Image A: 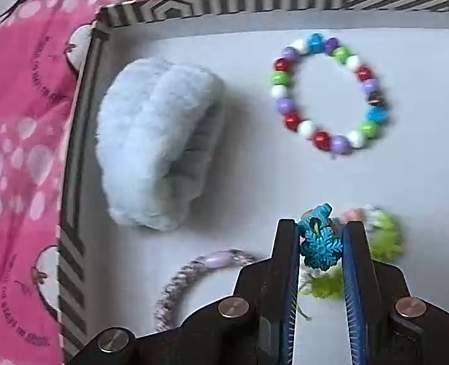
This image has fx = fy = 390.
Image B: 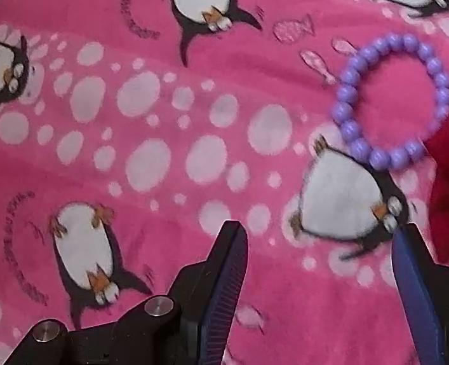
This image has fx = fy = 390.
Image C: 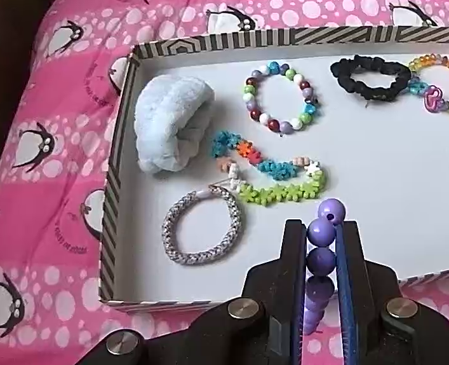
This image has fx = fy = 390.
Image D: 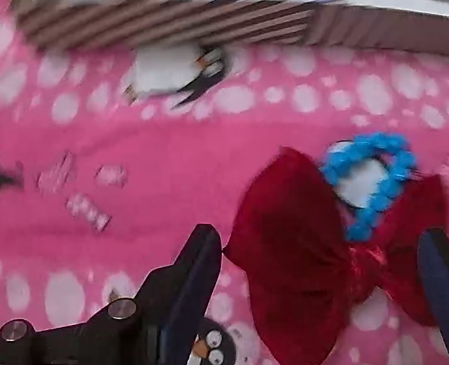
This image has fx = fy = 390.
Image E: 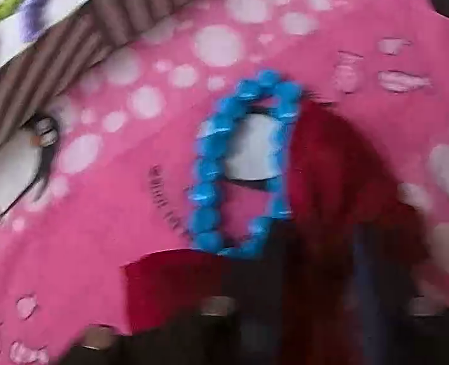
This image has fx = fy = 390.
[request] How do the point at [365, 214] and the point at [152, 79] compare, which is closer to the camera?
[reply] point at [365, 214]
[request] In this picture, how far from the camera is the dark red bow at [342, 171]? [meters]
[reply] 0.124
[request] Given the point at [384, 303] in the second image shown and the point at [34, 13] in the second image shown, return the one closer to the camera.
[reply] point at [384, 303] in the second image shown
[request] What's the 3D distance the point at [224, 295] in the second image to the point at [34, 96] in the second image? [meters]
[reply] 0.139
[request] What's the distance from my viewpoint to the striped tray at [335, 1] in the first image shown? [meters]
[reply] 0.200
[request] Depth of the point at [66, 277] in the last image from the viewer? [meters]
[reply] 0.143
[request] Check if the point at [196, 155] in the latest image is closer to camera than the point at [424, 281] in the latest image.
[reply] no
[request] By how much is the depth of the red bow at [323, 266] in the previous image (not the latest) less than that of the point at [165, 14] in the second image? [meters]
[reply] 0.040
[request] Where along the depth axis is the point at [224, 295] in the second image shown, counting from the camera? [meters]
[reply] 0.099
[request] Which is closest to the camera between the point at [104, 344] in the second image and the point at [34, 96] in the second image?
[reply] point at [104, 344] in the second image
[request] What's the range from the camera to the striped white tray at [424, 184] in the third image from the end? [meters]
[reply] 0.273
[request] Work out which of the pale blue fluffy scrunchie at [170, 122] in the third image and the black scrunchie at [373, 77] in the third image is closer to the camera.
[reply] pale blue fluffy scrunchie
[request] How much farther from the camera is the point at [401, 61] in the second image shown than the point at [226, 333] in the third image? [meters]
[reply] 0.098
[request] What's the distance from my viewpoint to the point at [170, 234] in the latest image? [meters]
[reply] 0.142
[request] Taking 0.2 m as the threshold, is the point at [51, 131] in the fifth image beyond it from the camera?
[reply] no
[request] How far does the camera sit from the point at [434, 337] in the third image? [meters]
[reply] 0.065
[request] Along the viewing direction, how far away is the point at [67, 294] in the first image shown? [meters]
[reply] 0.157
